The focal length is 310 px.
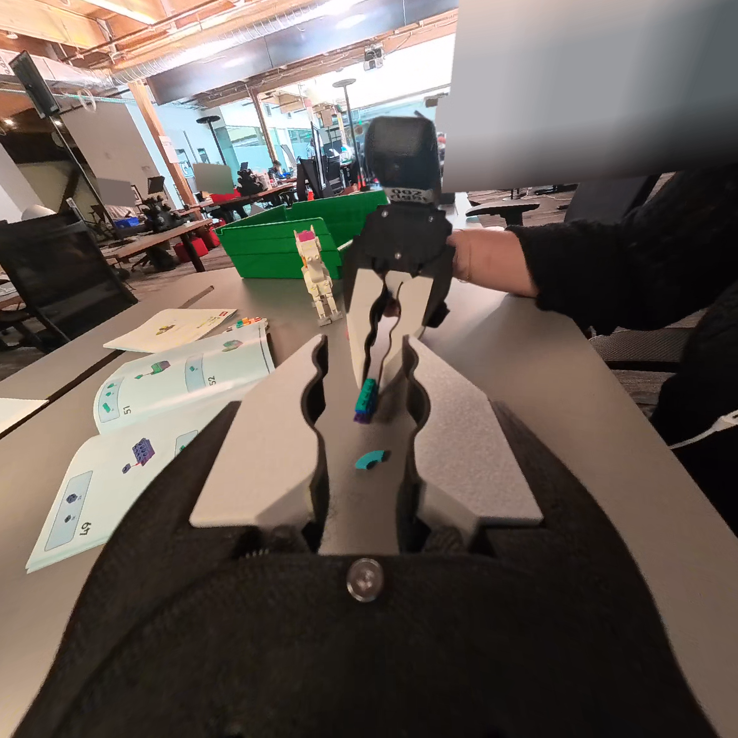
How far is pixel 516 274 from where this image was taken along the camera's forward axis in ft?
1.113

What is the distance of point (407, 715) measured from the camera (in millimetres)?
38

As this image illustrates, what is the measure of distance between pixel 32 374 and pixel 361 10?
6.504 m

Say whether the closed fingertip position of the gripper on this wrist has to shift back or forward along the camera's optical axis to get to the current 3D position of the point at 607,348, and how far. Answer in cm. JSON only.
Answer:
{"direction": "forward", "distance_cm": 29.9}

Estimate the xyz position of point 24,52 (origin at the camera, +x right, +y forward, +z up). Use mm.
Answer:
(-2304, 2070, 2114)

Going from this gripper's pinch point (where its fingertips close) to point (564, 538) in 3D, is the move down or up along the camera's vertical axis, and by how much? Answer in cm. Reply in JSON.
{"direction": "down", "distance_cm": 4.8}

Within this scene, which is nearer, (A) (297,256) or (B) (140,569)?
(B) (140,569)

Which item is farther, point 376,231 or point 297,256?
point 297,256

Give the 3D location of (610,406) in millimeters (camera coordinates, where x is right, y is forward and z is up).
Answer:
(166, 212, -26)

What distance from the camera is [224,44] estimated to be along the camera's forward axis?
4.686 metres

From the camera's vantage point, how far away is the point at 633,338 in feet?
1.495

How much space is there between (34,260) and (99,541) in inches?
81.13

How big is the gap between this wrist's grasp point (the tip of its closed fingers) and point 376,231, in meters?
0.153

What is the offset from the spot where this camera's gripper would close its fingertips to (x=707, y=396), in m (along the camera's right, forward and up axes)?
(0.220, 0.049, -0.033)

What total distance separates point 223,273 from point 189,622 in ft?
2.632

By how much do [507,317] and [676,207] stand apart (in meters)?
0.162

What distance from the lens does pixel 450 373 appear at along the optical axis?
0.350ft

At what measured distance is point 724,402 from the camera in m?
0.189

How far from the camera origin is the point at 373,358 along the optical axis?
1.052ft

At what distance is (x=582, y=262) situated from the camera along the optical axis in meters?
0.319

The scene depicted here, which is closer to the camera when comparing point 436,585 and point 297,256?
point 436,585

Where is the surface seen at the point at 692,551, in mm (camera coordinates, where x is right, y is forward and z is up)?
(145, 139, -82)

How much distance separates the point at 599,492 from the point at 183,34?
7.345 m

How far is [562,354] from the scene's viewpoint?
10.45 inches

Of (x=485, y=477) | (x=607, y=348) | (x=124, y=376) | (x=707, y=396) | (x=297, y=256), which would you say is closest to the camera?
(x=485, y=477)

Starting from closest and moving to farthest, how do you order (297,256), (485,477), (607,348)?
(485,477), (607,348), (297,256)

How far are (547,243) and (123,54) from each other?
25.596 ft
